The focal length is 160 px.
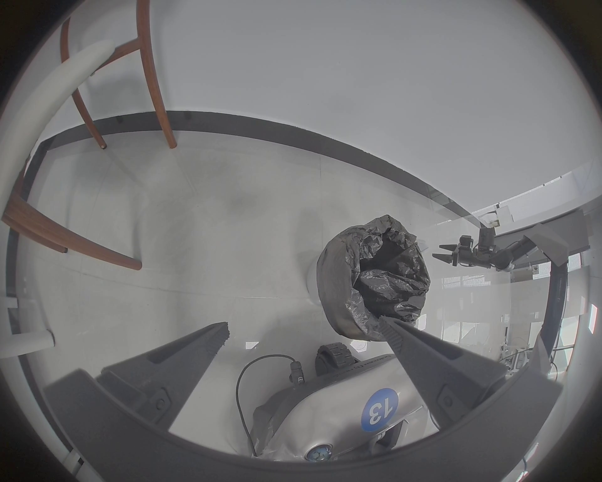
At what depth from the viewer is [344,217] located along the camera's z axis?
1.849ft

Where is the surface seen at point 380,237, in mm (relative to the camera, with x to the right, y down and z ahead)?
(146, -8, 280)

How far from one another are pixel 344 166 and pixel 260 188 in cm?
36.5

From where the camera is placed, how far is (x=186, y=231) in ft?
1.265

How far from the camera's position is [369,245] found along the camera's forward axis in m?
0.276

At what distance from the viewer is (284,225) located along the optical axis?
0.484 meters

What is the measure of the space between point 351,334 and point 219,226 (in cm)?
41.2

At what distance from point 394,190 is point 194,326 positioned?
3.088 ft

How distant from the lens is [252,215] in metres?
0.458

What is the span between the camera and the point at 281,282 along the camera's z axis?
445 mm

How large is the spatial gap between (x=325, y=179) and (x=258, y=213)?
28.3 centimetres

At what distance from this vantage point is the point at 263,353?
0.386 meters

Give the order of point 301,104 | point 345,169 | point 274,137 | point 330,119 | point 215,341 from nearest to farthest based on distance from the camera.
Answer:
point 215,341
point 301,104
point 330,119
point 274,137
point 345,169

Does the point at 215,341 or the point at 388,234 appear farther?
the point at 388,234

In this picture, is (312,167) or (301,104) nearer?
(301,104)

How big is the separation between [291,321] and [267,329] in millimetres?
71

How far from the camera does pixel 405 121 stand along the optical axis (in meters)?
0.394

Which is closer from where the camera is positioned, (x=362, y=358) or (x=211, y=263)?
(x=211, y=263)

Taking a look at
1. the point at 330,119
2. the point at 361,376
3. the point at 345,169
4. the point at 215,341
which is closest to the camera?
the point at 215,341

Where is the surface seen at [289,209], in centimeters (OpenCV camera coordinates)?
(-3.6, -10.0, 50.0)

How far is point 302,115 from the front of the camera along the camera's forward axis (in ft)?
1.397

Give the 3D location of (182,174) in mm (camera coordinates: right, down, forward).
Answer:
(-362, -205, 406)

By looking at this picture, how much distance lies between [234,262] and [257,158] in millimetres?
346
